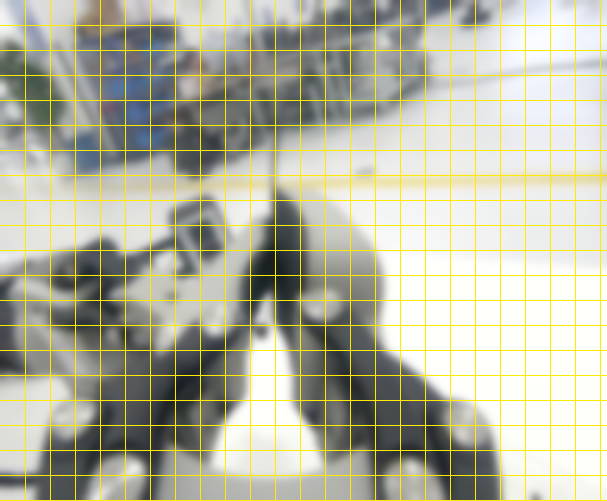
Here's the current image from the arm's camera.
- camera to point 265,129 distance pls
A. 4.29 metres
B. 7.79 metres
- A
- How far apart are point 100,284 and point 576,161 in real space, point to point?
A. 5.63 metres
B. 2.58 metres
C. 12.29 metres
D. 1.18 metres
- B
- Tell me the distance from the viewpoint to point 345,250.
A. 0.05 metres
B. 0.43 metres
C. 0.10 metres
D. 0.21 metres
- C
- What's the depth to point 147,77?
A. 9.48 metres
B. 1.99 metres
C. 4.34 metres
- C
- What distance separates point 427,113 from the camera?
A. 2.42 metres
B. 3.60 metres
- B
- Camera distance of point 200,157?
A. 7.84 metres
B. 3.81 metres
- B
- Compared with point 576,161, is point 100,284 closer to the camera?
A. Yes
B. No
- A
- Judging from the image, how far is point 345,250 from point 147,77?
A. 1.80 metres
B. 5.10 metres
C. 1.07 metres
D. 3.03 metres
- B
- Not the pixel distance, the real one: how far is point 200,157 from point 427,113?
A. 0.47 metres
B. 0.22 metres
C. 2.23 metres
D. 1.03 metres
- C
